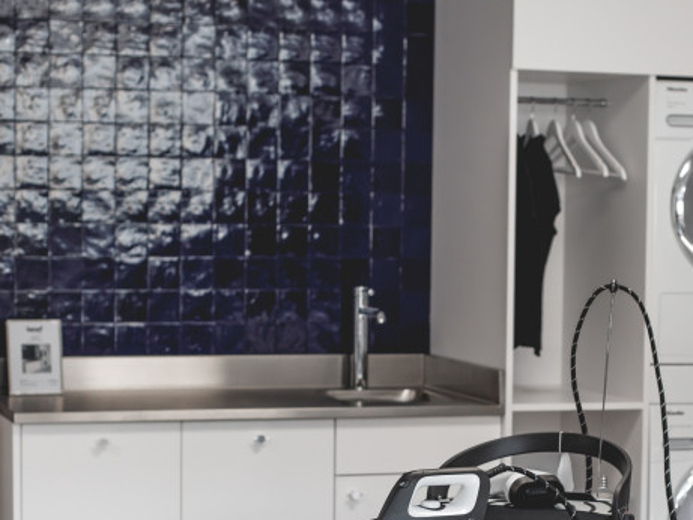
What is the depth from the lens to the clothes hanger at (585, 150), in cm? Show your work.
Edge pixels: (569, 116), (606, 178)
True size across the view ≈ 22.1 cm
Apparent size = sqrt((606 - 569)^2 + (178 - 116)^2) = 72 px
Focal length ≈ 1710 px
Distance = focal length * true size / apparent size = 1710 * 22.1 / 72 = 524.9 cm
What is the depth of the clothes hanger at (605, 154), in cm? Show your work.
Edge pixels: (584, 121), (624, 181)
True size across the view ≈ 22.4 cm
Apparent size = sqrt((624 - 584)^2 + (181 - 121)^2) = 72 px
Distance = focal length * true size / apparent size = 1710 * 22.4 / 72 = 532.0 cm
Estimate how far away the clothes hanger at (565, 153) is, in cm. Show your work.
Edge pixels: (551, 119), (578, 179)
True size across the view ≈ 20.0 cm
Apparent size = sqrt((578 - 551)^2 + (179 - 119)^2) = 66 px
Distance = focal length * true size / apparent size = 1710 * 20.0 / 66 = 518.2 cm
